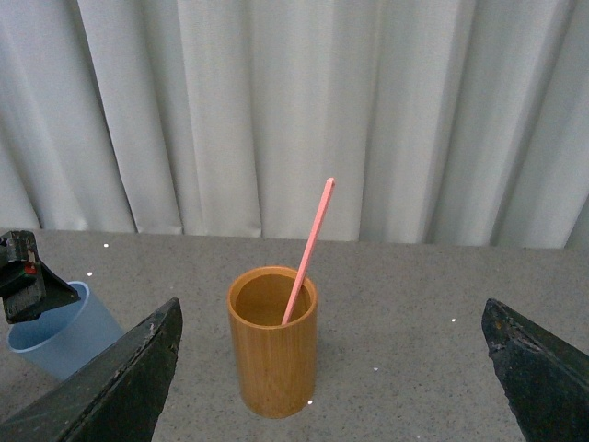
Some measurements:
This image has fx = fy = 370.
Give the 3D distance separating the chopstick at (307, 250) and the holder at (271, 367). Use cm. The distance is about 10.8 centimetres.
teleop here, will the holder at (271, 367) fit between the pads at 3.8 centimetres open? no
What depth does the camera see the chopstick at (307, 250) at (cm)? Looks like 33.8 centimetres.
